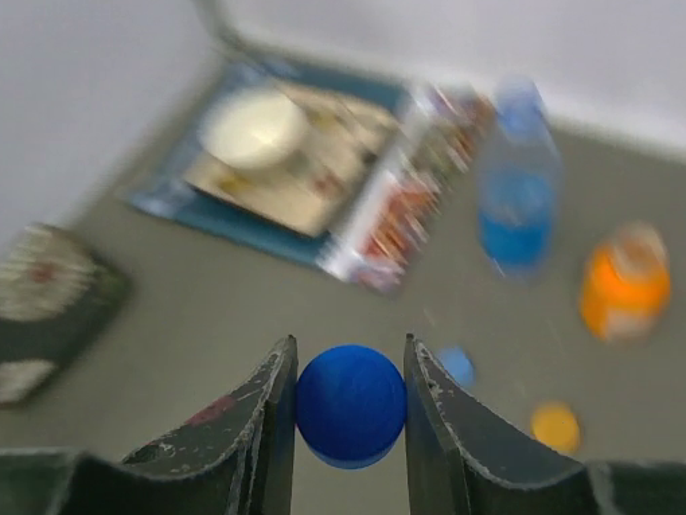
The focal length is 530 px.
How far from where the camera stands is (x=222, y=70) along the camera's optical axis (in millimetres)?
851

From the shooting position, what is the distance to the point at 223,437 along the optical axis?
0.078 metres

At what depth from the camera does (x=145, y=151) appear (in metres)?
0.781

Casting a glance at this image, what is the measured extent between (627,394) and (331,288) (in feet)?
1.012

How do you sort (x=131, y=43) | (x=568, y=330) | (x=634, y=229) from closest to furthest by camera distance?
1. (x=568, y=330)
2. (x=634, y=229)
3. (x=131, y=43)

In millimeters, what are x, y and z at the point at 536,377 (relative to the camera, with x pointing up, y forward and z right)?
(-111, 477, 179)

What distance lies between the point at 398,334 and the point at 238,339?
0.573 ft

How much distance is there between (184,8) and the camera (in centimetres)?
86.1

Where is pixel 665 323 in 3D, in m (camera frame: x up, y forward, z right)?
(-0.062, 0.476, 0.303)

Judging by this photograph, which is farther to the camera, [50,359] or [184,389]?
[50,359]

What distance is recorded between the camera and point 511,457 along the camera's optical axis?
0.225 ft

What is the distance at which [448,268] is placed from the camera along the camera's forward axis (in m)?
0.562

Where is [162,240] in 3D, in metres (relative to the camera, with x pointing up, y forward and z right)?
(0.022, 0.679, -0.228)

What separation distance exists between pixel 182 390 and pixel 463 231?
1.139ft

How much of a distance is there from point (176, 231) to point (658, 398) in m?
0.564

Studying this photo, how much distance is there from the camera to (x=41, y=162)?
758 millimetres

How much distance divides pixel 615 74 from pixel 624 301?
0.987ft

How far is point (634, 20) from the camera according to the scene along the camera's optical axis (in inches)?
20.75

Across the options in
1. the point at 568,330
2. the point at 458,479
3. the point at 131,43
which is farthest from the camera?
the point at 131,43

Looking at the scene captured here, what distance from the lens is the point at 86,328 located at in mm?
612

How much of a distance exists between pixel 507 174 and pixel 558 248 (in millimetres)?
172

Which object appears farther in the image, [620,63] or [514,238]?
[620,63]

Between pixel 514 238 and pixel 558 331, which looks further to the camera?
pixel 558 331
